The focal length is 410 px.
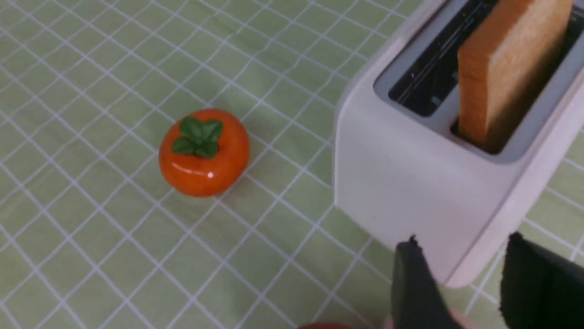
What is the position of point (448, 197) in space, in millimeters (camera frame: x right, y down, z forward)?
(81, 14, 227)

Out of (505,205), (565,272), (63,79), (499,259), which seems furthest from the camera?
(63,79)

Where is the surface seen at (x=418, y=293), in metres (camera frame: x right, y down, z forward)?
(0.025, 0.025, 0.087)

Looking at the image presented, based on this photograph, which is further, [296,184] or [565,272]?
[296,184]

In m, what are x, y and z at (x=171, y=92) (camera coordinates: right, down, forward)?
(-0.162, -0.099, 0.519)

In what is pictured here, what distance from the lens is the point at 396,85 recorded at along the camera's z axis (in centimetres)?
26.5

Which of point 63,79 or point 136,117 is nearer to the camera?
point 136,117

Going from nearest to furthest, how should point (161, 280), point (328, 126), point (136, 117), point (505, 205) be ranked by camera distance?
point (505, 205) → point (161, 280) → point (328, 126) → point (136, 117)

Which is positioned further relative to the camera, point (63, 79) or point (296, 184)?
point (63, 79)

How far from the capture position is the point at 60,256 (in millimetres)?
423

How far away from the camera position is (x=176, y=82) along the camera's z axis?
1.728 ft

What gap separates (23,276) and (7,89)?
28.8 centimetres

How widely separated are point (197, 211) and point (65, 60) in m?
0.33

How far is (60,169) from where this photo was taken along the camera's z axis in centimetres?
48.1

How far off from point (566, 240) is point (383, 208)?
0.639ft

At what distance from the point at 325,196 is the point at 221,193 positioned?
111 millimetres

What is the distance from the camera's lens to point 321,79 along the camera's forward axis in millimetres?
496

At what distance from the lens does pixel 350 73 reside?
49.3 centimetres

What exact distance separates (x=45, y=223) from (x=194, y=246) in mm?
174

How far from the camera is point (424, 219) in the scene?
0.26 meters

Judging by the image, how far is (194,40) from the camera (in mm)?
560

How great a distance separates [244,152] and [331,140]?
3.85 inches

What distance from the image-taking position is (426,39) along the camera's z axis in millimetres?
278
